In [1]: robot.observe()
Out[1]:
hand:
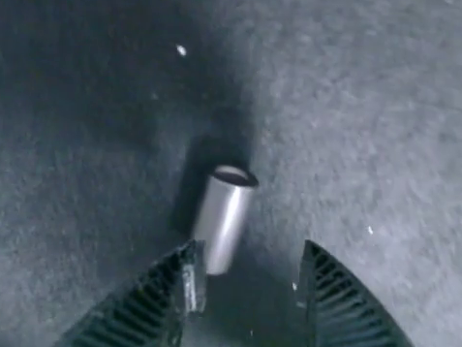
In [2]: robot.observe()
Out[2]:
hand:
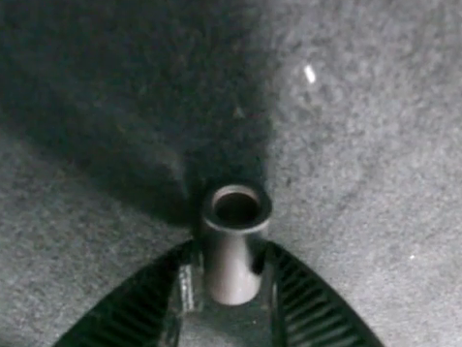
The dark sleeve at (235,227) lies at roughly 106 mm from the camera.
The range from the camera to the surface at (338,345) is 86 mm.
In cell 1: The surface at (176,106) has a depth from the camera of 146 mm.
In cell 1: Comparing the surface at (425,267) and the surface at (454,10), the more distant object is the surface at (425,267).
